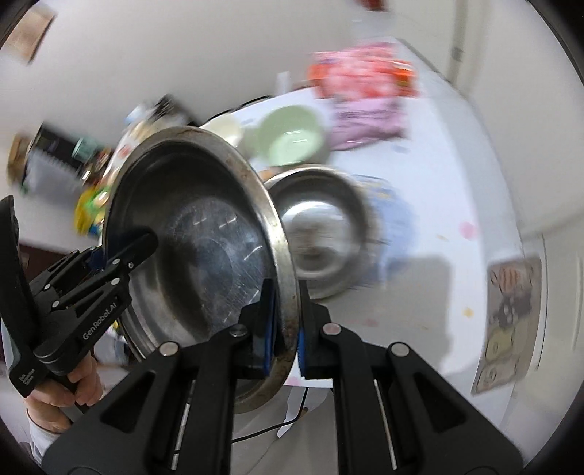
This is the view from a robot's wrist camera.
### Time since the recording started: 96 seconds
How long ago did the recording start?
96 seconds

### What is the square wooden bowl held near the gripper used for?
It's a round metal bowl, not square or wooden; its use isn't shown.

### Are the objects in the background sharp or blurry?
Blurry

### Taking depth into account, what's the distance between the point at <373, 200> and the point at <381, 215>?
2.6 cm

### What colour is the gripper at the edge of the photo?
Black

